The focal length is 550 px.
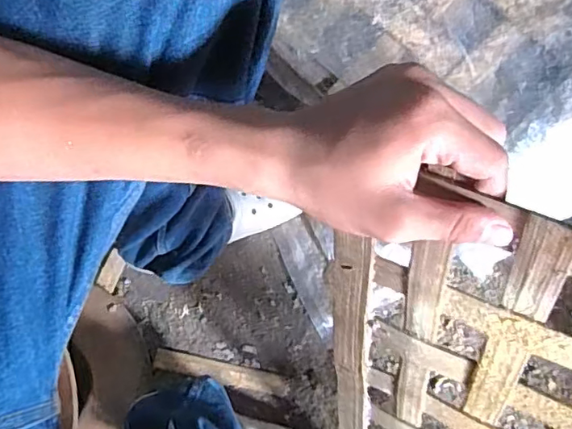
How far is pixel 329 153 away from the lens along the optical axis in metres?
0.254

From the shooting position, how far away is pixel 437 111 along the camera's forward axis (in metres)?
0.243

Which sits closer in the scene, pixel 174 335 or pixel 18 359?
pixel 18 359

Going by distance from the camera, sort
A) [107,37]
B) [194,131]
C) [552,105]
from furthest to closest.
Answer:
[552,105], [107,37], [194,131]

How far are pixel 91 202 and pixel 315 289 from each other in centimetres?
43.6

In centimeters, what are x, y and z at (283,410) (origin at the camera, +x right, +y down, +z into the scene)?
(-0.3, 25.0, 70.1)

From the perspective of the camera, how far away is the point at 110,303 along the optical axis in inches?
28.45

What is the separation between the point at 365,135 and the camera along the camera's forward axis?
249 mm

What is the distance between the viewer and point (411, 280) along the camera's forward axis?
33.6 cm

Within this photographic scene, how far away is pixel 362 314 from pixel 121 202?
0.593ft

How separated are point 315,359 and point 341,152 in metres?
0.513

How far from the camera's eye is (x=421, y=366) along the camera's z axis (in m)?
0.402

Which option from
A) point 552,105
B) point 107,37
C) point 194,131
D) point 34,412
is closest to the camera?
point 194,131

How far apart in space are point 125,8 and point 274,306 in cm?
49.0

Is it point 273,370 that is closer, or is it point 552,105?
point 552,105

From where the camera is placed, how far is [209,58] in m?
0.331

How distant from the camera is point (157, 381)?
27.98 inches

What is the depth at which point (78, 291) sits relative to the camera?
0.347m

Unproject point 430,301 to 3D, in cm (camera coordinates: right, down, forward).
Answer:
(8.9, 5.3, 33.9)

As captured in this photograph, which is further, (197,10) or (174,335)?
(174,335)

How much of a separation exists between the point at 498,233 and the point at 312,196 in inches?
3.66

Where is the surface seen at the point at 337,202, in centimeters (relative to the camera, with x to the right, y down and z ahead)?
(2.4, -0.5, 25.9)

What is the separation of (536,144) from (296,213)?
0.363 metres
